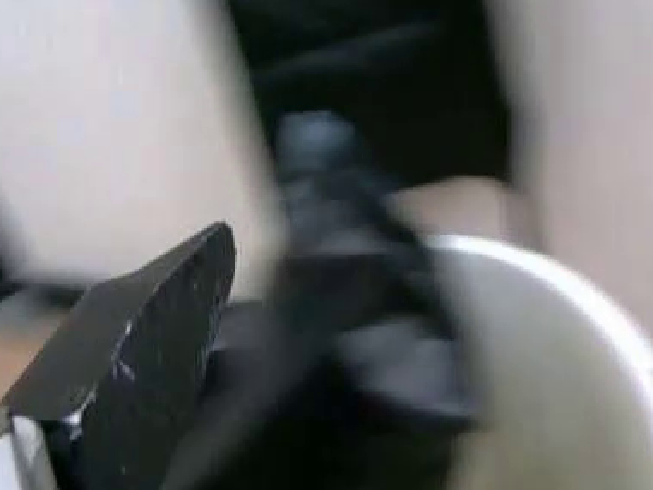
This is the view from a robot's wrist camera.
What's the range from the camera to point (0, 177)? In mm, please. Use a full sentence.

From where the picture was taken, point (0, 177) is about 716 millimeters away.

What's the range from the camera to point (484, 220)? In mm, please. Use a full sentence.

From where the picture was taken, point (484, 220) is about 491 millimeters away.

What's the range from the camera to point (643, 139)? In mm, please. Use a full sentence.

From where the picture was taken, point (643, 139) is about 398 millimeters away.

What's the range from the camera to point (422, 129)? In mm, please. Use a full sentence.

From where the picture was taken, point (422, 129) is about 440 millimeters away.

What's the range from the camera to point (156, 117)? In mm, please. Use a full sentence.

From where the picture was taken, point (156, 117) is about 575 millimeters away.

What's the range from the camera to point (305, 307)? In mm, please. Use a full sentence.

From where the picture was taken, point (305, 307) is about 282 millimeters away.

